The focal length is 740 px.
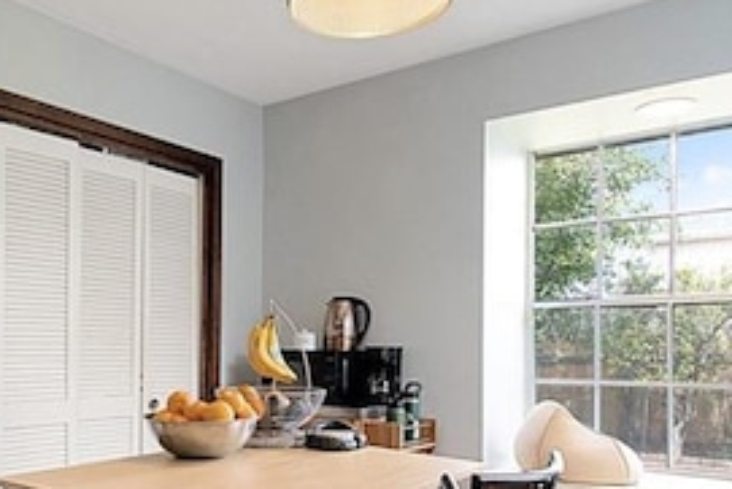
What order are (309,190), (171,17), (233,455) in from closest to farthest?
(233,455) → (171,17) → (309,190)

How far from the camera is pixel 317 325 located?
4.03 meters

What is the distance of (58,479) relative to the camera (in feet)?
4.87

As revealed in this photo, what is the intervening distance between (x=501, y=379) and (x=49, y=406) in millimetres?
2123

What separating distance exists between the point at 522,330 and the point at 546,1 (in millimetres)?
1509

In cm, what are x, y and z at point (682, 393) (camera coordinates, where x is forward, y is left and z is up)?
(350, -134, -68)

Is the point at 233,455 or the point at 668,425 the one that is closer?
the point at 233,455

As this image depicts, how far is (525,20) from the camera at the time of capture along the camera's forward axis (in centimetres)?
352

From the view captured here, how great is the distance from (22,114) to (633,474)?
2981 mm

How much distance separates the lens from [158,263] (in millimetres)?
3667

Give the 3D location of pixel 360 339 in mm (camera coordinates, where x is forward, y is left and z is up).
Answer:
(3831, 53, -501)

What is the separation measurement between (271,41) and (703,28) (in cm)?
174

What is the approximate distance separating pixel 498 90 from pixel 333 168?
919 mm

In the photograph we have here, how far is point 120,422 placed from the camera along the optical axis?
11.0 feet

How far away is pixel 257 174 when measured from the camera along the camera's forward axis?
436 centimetres

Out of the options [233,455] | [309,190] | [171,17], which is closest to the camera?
[233,455]

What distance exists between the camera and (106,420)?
3278mm

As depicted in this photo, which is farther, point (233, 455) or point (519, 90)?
point (519, 90)

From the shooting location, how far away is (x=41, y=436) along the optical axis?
2960mm

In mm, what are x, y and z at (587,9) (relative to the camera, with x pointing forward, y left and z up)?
(3459, -855, 928)

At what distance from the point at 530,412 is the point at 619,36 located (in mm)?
1673

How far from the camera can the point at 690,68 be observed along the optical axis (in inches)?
131
